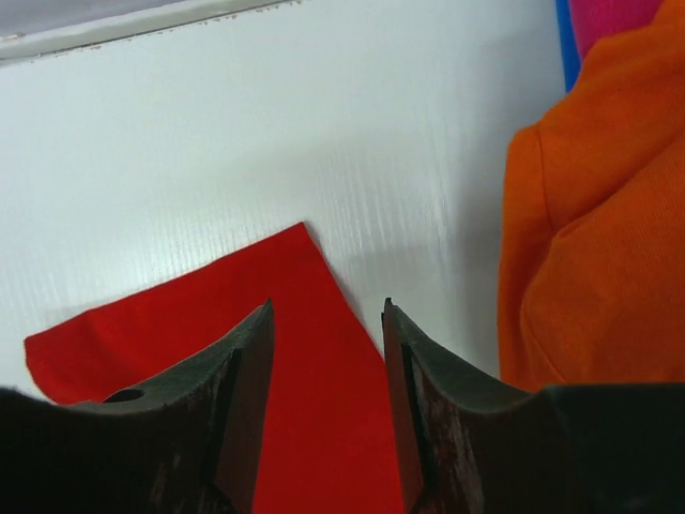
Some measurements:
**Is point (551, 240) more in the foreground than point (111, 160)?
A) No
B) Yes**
B

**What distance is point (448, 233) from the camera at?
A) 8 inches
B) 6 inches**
A

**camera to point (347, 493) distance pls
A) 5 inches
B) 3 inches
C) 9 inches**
C

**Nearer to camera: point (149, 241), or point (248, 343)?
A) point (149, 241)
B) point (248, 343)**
B

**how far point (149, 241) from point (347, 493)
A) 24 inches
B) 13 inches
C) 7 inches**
C

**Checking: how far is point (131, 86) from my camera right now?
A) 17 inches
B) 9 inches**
B

